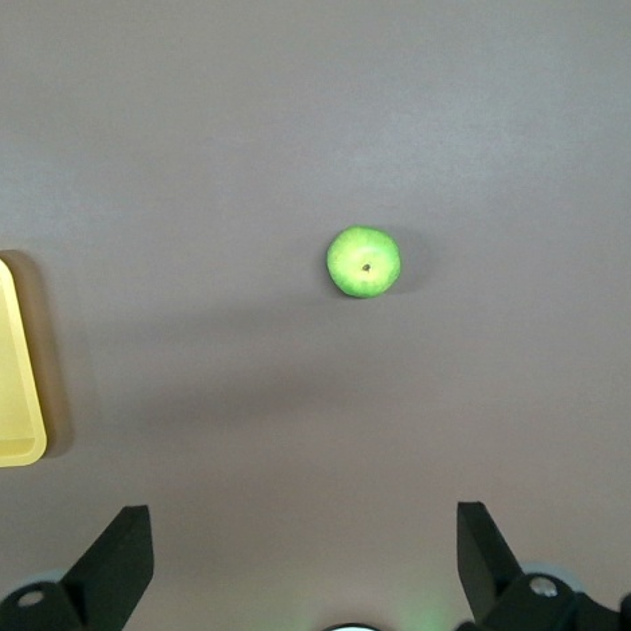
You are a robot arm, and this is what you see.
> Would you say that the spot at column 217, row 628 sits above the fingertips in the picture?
No
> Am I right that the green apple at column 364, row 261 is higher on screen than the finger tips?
Yes
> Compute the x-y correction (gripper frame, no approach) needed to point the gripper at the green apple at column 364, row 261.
Right 1.6 inches and up 3.2 inches
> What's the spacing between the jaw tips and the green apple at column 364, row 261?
Roughly 15.3 inches
